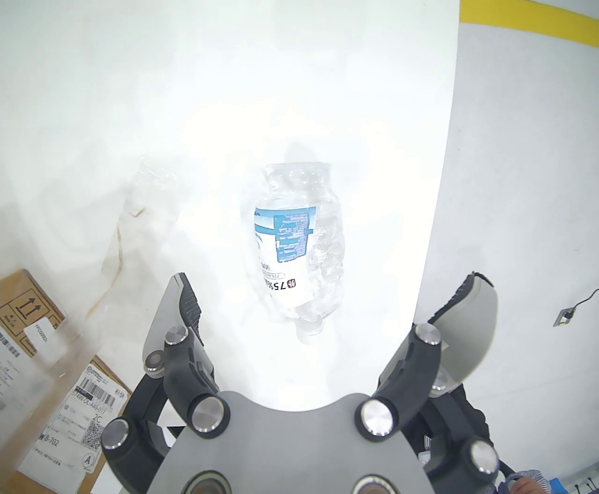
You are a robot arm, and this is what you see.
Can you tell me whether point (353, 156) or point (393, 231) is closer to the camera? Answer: point (353, 156)
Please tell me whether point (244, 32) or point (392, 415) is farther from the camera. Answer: point (244, 32)
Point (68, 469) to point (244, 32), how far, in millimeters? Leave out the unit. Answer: 454
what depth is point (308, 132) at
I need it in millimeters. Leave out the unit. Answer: 197
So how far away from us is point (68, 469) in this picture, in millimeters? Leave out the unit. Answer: 207
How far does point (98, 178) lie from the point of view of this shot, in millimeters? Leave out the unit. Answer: 203
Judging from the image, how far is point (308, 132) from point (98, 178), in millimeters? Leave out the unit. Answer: 202
